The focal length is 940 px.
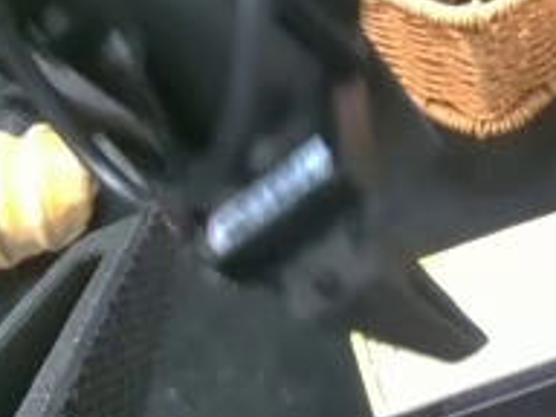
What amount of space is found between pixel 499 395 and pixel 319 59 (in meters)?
0.146

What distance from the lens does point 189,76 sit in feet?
0.781

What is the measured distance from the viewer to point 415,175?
1.350ft

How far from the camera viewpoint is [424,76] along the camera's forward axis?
1.369 ft

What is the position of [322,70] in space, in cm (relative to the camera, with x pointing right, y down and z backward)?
(1.3, -3.5, -24.7)

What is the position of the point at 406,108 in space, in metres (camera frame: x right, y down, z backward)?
(0.061, -0.046, -0.441)

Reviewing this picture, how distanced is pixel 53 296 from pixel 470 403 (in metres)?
0.241

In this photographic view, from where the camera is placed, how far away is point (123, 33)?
0.762 ft

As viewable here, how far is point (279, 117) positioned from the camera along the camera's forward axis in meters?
0.246

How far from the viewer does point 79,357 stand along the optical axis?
0.104 meters

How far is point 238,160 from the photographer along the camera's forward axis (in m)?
0.248

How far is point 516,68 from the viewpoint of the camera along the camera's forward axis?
1.307 ft

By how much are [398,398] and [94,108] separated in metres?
0.145

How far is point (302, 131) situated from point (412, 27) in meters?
0.173

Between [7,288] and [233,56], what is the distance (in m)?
0.243

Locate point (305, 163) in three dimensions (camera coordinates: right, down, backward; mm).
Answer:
(8, -11, -237)

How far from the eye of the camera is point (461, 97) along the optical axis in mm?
408
